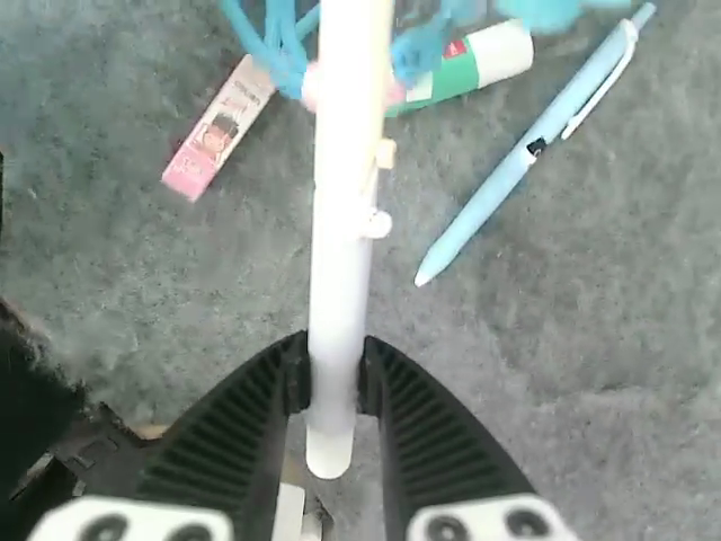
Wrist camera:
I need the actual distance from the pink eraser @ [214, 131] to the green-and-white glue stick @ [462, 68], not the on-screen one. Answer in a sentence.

A string stretched from the pink eraser @ [214, 131] to the green-and-white glue stick @ [462, 68] would measure 3.9 in.

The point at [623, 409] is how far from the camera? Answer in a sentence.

The point at [623, 409] has a depth from the camera of 10.4 in.

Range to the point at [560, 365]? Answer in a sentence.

The distance from the camera to the point at [560, 365] comes out to 10.0 in.

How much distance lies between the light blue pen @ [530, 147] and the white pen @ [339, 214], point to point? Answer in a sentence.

The Euclidean distance from the light blue pen @ [530, 147] to the white pen @ [339, 214] measures 5.5 in.

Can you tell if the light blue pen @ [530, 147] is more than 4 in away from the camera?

yep

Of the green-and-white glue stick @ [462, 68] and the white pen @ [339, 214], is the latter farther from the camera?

nope

